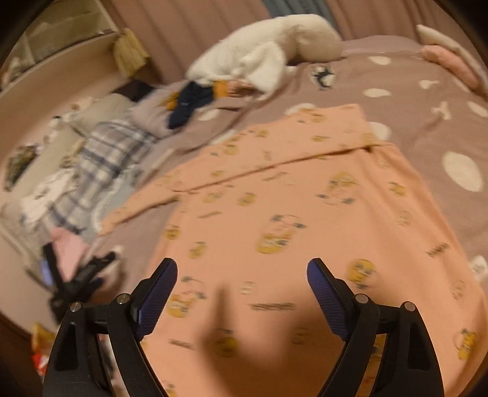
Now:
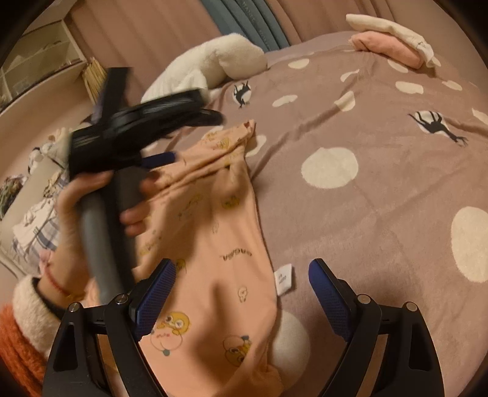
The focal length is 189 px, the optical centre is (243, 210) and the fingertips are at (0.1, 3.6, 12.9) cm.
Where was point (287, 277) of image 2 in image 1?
[484, 266]
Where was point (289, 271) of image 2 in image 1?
[483, 261]
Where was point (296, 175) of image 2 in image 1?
[444, 173]
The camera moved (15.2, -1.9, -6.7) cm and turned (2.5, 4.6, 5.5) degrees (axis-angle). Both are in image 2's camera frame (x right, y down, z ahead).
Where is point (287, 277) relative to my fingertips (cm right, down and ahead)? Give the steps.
Same point in image 1: (484, 266)
Lens distortion: too large to triangulate
Depth ~ 12.3 cm
Right of the camera ~ 3.0 cm
Down from the camera ~ 4.6 cm
From the fingertips = (right, down, depth) - fingertips = (3.0, 4.6, 12.3) - (0.1, 3.6, 12.9) = (2.9, 1.0, -0.6) cm
Between the fingers? maybe
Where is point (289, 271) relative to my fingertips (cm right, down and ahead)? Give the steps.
Same point in image 1: (483, 261)
Lens distortion: too large to triangulate
Depth ~ 12.5 cm
Right of the camera ~ 3.2 cm
Down from the camera ~ 4.3 cm
From the fingertips = (right, down, depth) - fingertips = (3.2, 4.3, 12.5) - (0.1, 3.6, 12.9) = (3.1, 0.7, -0.4) cm
Between the fingers? maybe
